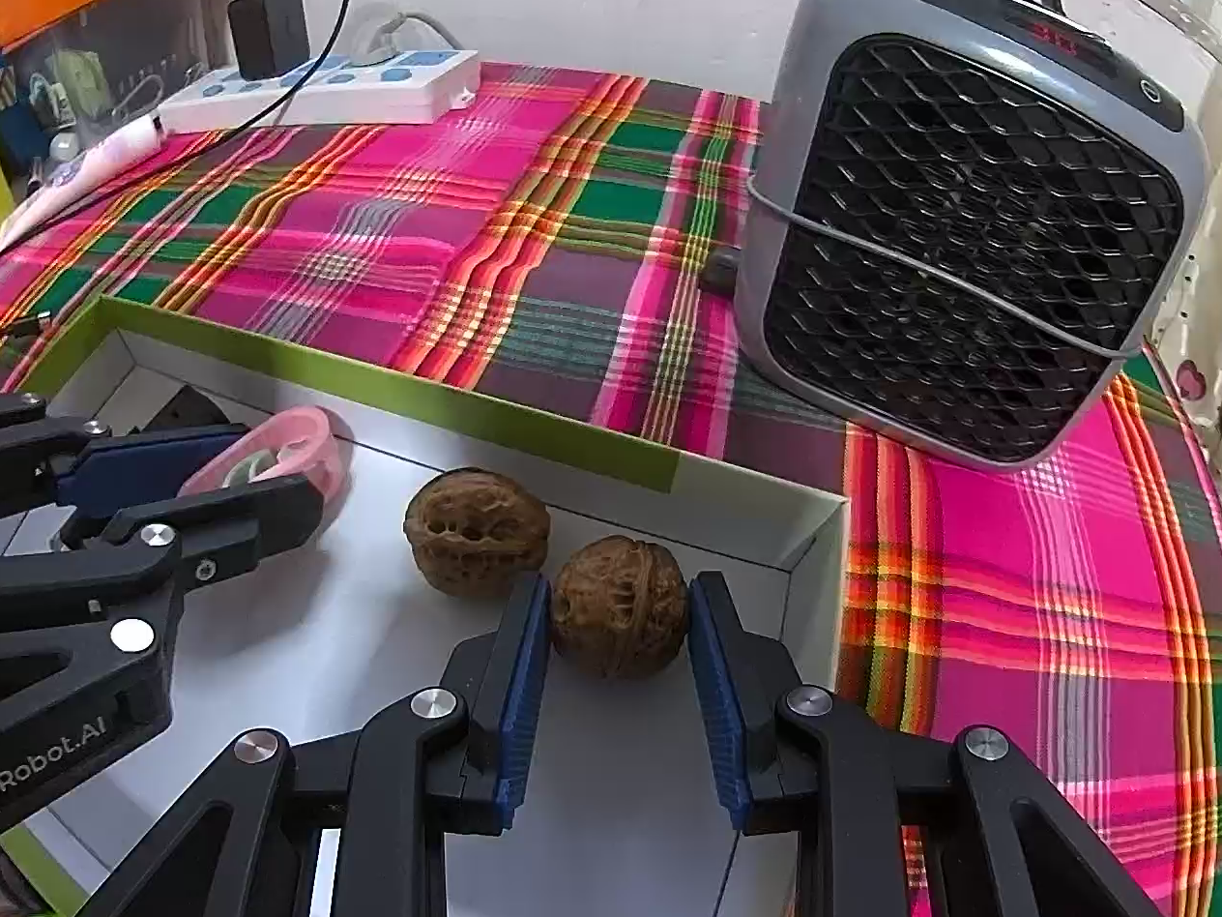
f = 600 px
**Question:** If the gripper were directly over the pink clip but should be over the grey fan heater, which way should it shift to correct the error, left or right?
a. left
b. right
**Answer:** b. right

**Question:** Name the side of the grey fan heater where the walnut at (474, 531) isn't, left or right.
a. left
b. right
**Answer:** b. right

**Question:** If the two vertical halves of the frame changed places, would the pink clip be found to the left of the centre line?
a. yes
b. no
**Answer:** b. no

